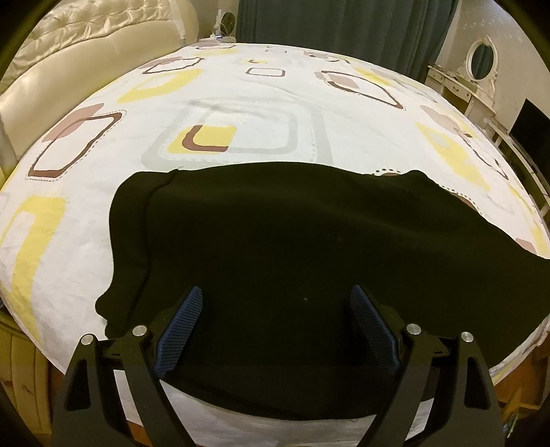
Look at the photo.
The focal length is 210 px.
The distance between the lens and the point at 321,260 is thirteen centimetres.
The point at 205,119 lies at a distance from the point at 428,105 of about eighty-two centimetres.
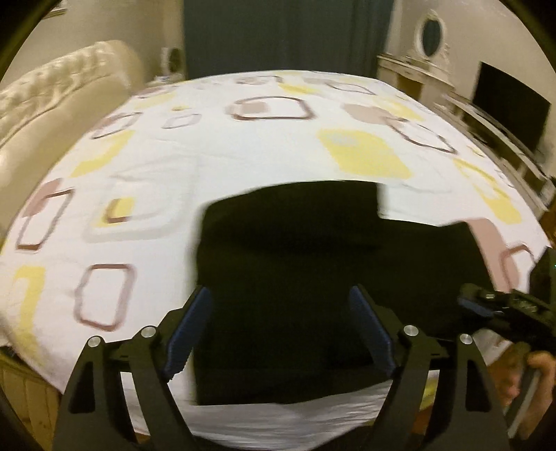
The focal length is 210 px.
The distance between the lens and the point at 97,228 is twenty-seven centimetres.
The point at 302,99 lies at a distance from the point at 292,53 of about two hundred seventeen centimetres.
